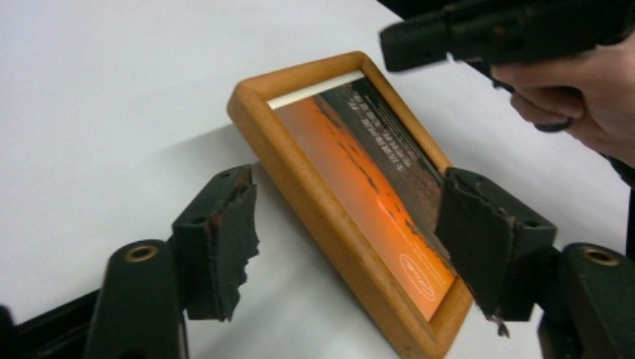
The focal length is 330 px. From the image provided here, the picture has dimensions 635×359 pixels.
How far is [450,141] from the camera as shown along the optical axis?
0.322 metres

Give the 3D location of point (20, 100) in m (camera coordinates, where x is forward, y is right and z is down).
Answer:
(0.190, -0.175, -0.047)

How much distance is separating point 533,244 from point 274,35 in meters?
0.331

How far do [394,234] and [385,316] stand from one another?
0.043m

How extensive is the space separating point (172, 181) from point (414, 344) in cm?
15.6

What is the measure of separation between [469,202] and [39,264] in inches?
6.87

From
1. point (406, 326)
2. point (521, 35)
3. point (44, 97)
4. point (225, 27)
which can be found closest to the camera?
point (406, 326)

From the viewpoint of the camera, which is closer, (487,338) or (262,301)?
(262,301)

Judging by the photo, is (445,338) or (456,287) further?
(456,287)

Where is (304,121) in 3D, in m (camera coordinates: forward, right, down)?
(0.183, -0.007, -0.033)

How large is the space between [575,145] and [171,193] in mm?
481

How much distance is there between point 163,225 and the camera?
0.171 m

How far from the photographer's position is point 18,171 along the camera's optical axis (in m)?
0.164

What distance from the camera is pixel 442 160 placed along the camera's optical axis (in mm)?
228

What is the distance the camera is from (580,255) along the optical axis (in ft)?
0.206

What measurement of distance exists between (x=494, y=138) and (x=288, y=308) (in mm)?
307

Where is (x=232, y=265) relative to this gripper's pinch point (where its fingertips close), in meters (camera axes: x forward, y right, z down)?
(-0.029, -0.032, 0.020)

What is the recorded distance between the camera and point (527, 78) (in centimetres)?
19.3

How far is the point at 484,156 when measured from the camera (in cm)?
32.5

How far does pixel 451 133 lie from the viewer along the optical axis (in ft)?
1.091

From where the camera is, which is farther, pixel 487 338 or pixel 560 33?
pixel 487 338

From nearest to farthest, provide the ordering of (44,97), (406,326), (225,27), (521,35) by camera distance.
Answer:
(406,326)
(521,35)
(44,97)
(225,27)

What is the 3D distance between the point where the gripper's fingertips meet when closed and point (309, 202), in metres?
0.052

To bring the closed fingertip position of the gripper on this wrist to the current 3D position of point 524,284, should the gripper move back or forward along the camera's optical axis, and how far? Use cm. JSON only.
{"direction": "back", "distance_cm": 3.9}

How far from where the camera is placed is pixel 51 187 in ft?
0.540

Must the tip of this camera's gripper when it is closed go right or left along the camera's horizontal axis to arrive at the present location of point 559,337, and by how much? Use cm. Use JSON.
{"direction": "right", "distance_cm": 3.8}

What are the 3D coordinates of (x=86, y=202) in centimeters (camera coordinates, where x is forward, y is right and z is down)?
(16.5, -11.9, 1.2)
